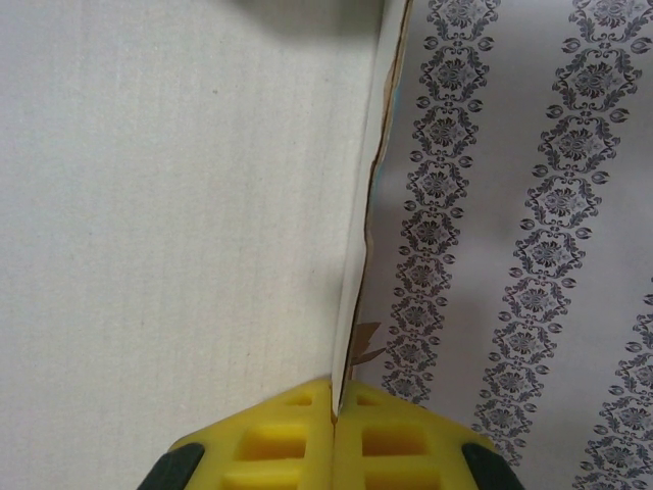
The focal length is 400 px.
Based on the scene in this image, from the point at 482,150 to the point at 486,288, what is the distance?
165mm

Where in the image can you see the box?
[184, 204]

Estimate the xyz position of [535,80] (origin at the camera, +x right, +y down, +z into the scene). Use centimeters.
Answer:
(20.9, -17.0, 39.9)

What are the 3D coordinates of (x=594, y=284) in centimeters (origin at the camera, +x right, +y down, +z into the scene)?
(29.3, 3.8, 43.6)

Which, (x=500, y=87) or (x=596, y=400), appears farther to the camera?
(x=596, y=400)

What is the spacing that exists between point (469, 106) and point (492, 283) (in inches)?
8.12

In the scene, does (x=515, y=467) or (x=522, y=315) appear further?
(x=515, y=467)

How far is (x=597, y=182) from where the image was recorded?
40.5 centimetres

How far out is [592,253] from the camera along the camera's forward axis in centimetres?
42.8

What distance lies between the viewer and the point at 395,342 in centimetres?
56.2

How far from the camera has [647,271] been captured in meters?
0.412

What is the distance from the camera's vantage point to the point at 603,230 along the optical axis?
41.6cm

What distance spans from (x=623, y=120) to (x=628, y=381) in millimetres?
289

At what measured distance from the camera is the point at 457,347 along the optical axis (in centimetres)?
52.7

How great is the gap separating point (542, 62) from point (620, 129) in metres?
0.099

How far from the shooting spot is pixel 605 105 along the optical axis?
382 mm

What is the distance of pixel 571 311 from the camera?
0.455 m

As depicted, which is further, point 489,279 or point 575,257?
point 489,279
